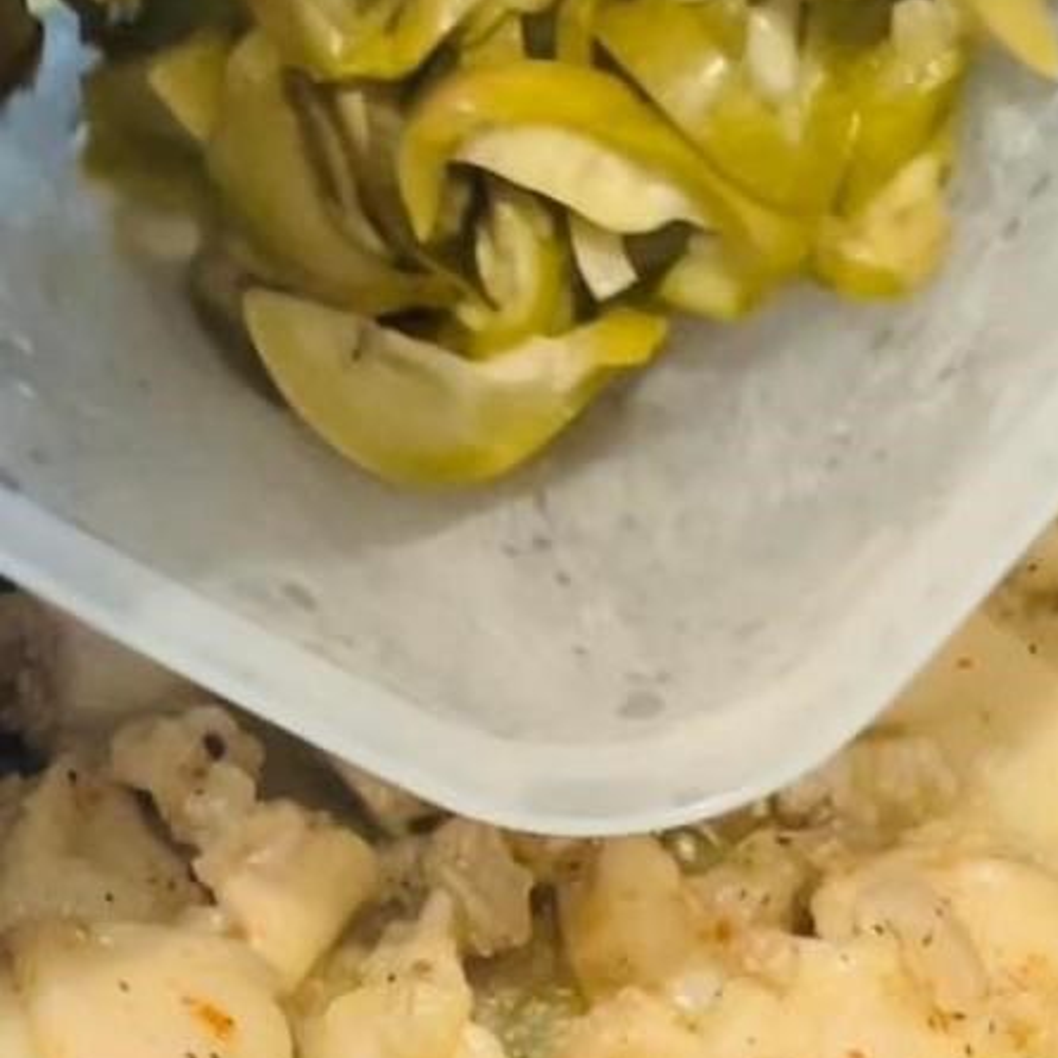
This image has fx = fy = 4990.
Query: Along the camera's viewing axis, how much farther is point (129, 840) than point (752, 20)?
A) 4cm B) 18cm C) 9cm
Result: C)
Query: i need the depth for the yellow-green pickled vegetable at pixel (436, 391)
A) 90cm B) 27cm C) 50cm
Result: C)
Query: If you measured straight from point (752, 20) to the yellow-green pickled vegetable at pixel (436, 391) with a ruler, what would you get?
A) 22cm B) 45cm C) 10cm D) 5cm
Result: D)
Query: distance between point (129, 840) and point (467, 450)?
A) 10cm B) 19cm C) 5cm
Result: A)
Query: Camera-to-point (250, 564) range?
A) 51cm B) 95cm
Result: A)
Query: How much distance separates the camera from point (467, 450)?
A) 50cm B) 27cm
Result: A)
